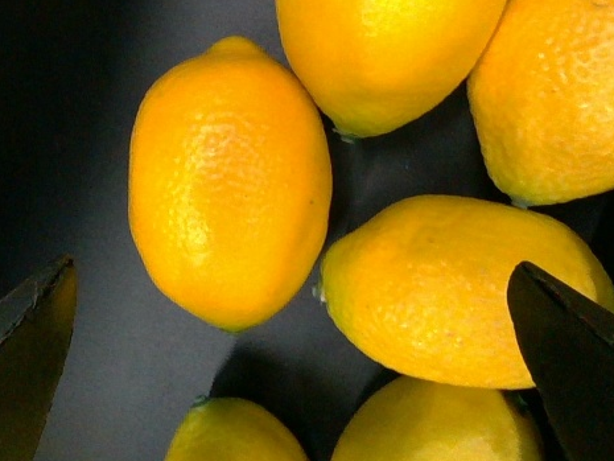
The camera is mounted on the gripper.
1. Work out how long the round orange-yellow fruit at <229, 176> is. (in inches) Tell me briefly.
Best guess, 3.4in.
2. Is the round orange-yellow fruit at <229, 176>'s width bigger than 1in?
Yep.
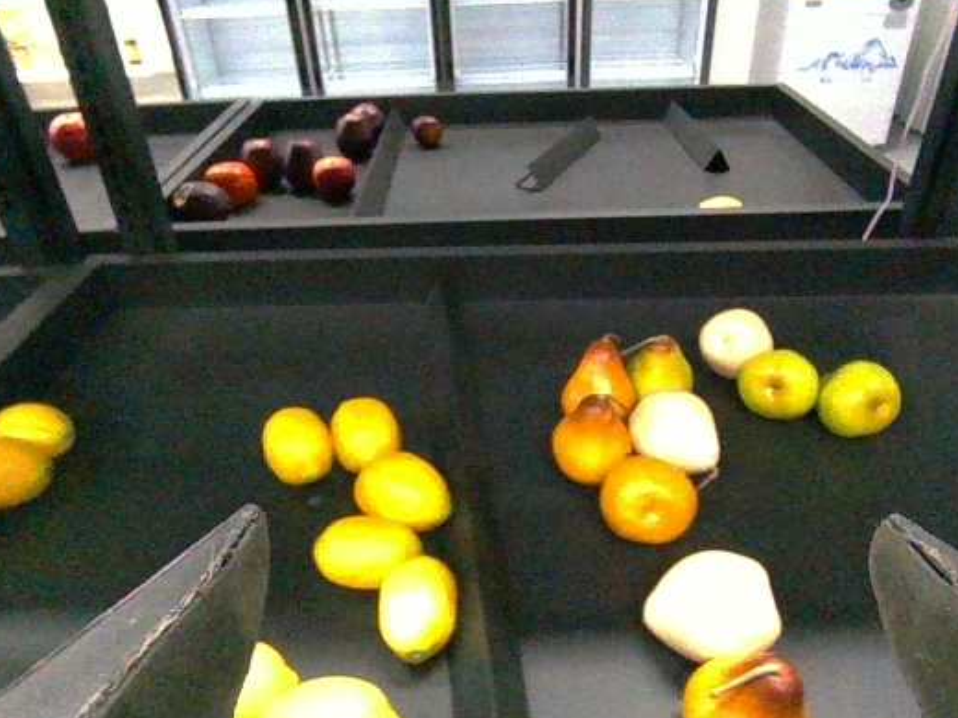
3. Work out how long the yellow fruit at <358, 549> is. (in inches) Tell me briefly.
Best guess, 3.4in.
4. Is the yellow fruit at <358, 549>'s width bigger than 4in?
Nope.
